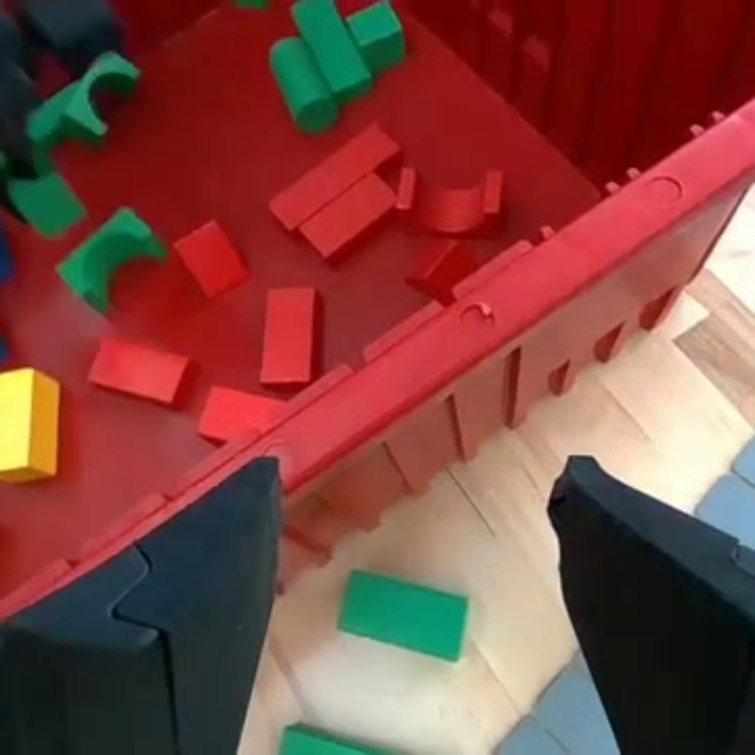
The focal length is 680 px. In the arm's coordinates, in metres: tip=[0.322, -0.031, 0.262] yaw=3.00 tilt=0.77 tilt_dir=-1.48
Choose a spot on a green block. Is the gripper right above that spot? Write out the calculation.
Green block: pixel (403, 615)
Going straight down, the gripper lands at: (498, 596)
Error right in the picture ≈ -0.048 m
Error up in the picture ≈ -0.009 m
Picture right, in the arm's axes = (cos(yaw), sin(yaw)) = (cos(3.00), sin(3.00)) = (-0.990, 0.141)
Picture up, in the arm's axes = (-sin(yaw), cos(yaw)) = (-0.141, -0.990)
Move = error right × picture right + error up × picture up = -0.048 × (-0.990, 0.141) + (-0.009) × (-0.141, -0.990) = (0.049, 0.002) m
Target = tip + move = (0.322, -0.031) + (0.049, 0.002) = (0.371, -0.029) m
Distance to move = √(0.049² + 0.002²) = 0.049 m
Lined up (within 0.02 m)? 0.049 ≥ 0.02, so no
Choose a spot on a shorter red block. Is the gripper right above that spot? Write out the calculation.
Shorter red block: pixel (133, 368)
Going straight down, the gripper lands at: (498, 596)
Error right in the picture ≈ -0.210 m
Error up in the picture ≈ 0.133 m
Picture right, in the arm's axes = (cos(yaw), sin(yaw)) = (cos(3.00), sin(3.00)) = (-0.990, 0.141)
Picture up, in the arm's axes = (-sin(yaw), cos(yaw)) = (-0.141, -0.990)
Move = error right × picture right + error up × picture up = -0.210 × (-0.990, 0.141) + 0.133 × (-0.141, -0.990) = (0.189, -0.161) m
Target = tip + move = (0.322, -0.031) + (0.189, -0.161) = (0.511, -0.192) m
Distance to move = √(0.189² + (-0.161)²) = 0.248 m
Lined up (within 0.02 m)? 0.248 ≥ 0.02, so no
